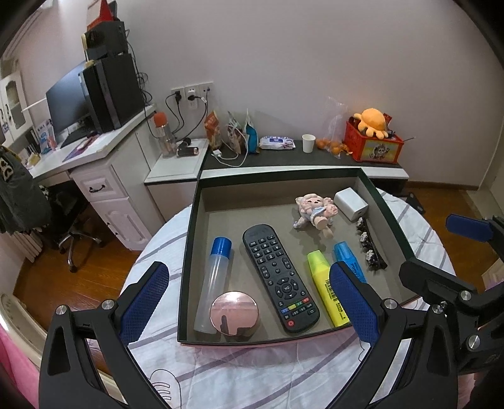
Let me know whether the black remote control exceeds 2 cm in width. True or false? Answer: True
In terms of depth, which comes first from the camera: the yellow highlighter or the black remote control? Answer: black remote control
